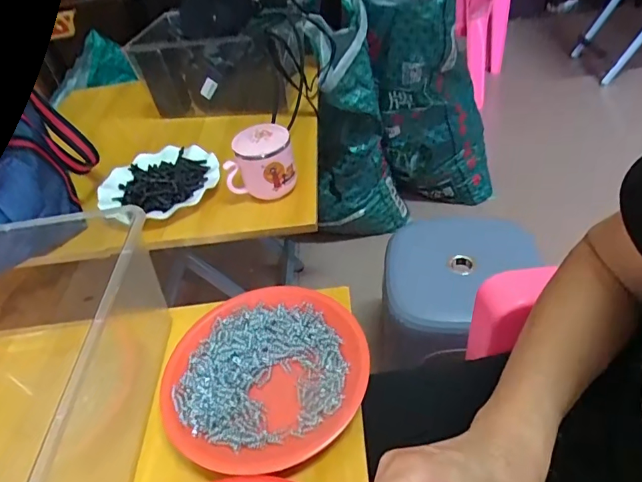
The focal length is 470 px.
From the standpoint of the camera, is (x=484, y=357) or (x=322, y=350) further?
(x=484, y=357)

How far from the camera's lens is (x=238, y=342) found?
1.570 ft

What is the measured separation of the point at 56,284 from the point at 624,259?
65.5cm

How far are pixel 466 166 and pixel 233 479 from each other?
1.158 m

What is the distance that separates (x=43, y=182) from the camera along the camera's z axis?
63.7 cm

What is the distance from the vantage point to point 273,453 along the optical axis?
39.7cm

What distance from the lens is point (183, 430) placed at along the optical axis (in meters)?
0.411

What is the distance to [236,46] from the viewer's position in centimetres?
92.1

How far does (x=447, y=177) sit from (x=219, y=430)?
3.568 ft

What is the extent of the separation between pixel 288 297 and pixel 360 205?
785mm

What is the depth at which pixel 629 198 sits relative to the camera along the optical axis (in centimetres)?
31.7

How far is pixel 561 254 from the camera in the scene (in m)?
0.910

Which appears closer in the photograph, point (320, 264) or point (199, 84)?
point (199, 84)

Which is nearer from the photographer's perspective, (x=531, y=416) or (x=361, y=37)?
(x=531, y=416)

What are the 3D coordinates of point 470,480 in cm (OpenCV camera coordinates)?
(7.8, 12.5, 24.5)

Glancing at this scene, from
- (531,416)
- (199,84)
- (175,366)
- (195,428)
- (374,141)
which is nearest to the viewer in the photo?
(531,416)

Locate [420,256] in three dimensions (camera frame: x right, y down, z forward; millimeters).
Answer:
(188, 30, 891)

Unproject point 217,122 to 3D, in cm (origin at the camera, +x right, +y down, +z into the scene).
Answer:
(-19.7, -22.6, 89.8)

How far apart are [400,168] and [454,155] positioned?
0.155m

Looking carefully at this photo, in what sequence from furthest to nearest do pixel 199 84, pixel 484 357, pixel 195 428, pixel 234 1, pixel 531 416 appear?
1. pixel 199 84
2. pixel 234 1
3. pixel 484 357
4. pixel 195 428
5. pixel 531 416

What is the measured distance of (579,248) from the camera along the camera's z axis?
38.8cm

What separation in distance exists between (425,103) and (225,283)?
26.63 inches

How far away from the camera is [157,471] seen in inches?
16.15
